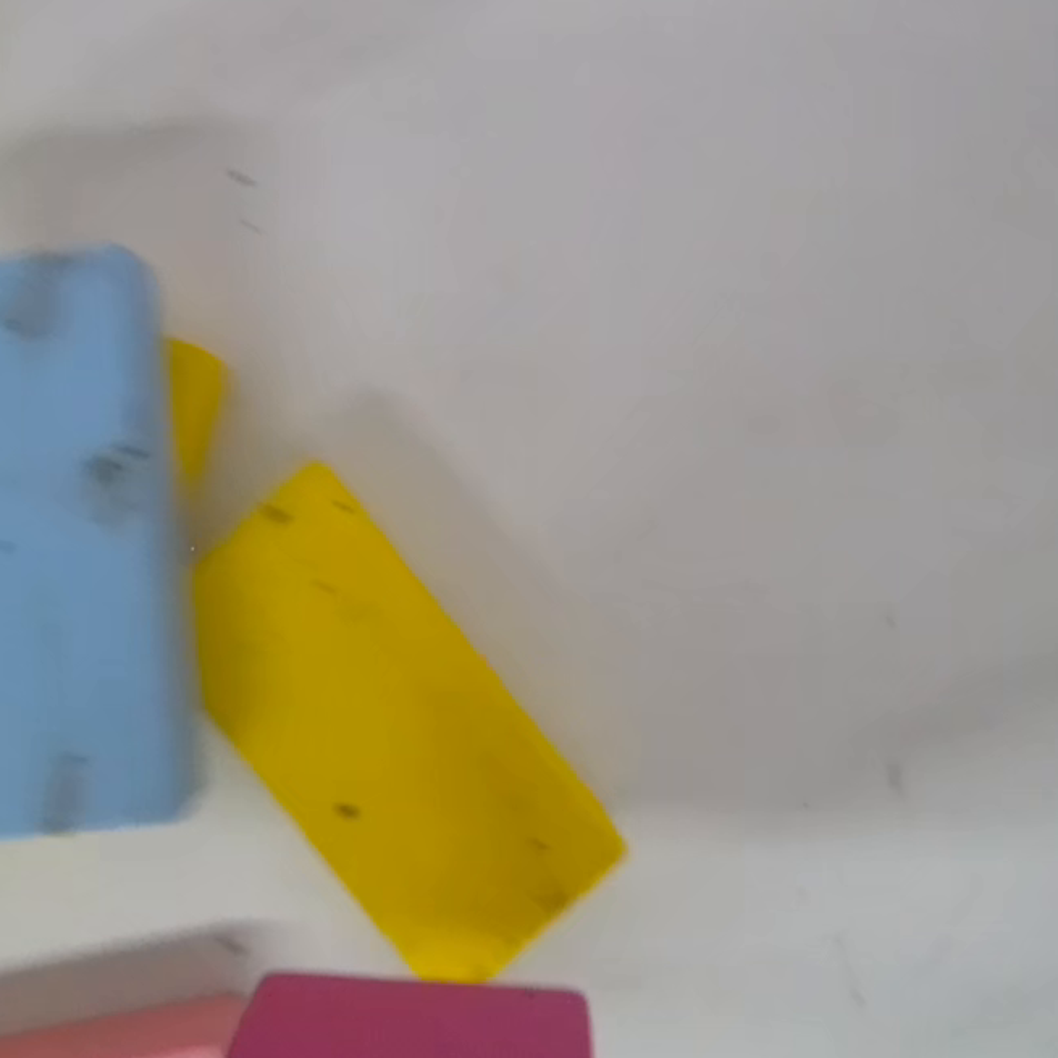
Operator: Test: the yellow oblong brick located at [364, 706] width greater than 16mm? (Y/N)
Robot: Y
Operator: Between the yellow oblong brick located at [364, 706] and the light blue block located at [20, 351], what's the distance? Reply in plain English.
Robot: In the real scene, the yellow oblong brick located at [364, 706] and the light blue block located at [20, 351] are separated by 56mm, point to point.
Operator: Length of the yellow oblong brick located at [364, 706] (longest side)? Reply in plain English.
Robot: The actual length of the yellow oblong brick located at [364, 706] is close to 60mm.
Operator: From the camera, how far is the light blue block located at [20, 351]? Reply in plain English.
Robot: The distance between the lens and the light blue block located at [20, 351] is 120mm.
